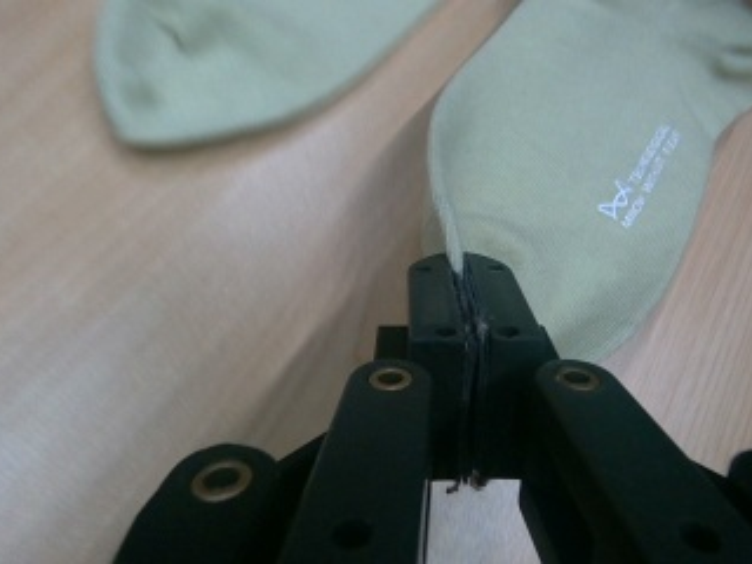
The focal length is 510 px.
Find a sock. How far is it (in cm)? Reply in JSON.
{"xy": [588, 106], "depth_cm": 15.7}
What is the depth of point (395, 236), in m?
0.138
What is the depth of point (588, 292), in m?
0.123
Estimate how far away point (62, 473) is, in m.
0.102
